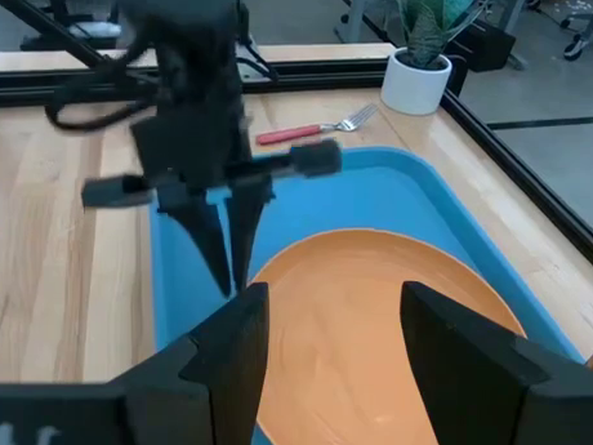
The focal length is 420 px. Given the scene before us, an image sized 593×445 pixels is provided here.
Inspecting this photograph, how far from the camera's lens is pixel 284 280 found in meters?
0.387

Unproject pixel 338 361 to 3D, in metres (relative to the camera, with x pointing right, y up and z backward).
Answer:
(0.035, -0.116, -0.347)

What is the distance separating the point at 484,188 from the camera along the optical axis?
21.04 inches

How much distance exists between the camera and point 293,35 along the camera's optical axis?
2.763 m

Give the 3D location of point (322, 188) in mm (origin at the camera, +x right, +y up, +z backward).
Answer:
(32, 40, -505)

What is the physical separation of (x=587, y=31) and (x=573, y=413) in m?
3.697

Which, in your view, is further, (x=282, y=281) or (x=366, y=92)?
(x=366, y=92)

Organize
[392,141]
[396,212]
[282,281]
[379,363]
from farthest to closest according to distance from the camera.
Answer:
[392,141]
[396,212]
[282,281]
[379,363]

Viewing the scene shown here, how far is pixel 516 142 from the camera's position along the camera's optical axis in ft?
6.950

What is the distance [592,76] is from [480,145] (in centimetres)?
287.2

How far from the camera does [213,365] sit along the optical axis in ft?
0.207

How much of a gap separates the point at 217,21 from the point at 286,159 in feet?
0.309

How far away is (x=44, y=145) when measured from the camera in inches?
20.48

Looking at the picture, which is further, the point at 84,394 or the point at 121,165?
the point at 121,165

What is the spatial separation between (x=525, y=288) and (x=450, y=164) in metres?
0.225

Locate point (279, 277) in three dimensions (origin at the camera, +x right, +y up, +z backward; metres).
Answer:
(-0.016, -0.051, -0.384)

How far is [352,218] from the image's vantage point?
0.474 meters

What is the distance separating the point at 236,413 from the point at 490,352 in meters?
0.044

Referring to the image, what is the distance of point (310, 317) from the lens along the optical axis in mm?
375

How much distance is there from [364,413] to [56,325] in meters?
0.264

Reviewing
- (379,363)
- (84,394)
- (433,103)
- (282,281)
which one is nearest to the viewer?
(84,394)

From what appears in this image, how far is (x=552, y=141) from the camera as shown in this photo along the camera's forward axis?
7.085 feet

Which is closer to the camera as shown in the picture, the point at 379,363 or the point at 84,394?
the point at 84,394
